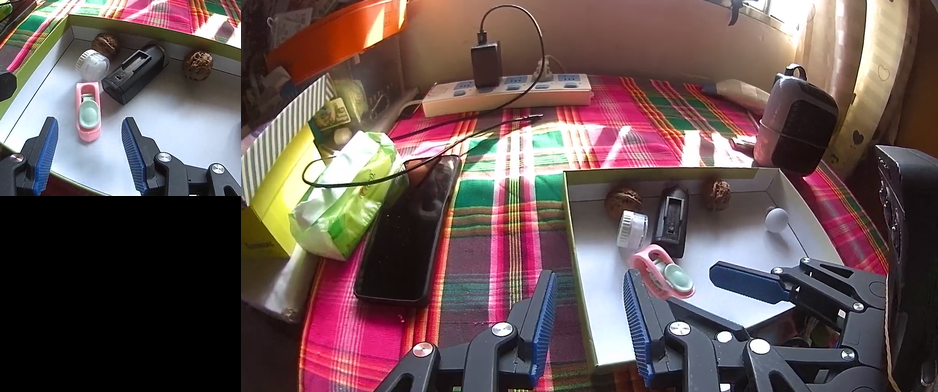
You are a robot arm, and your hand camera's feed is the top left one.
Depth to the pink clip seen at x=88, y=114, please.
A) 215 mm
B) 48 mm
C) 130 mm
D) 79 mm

C)

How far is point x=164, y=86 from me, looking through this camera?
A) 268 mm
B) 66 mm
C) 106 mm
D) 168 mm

D)

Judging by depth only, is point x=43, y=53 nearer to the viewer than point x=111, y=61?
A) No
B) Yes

B)

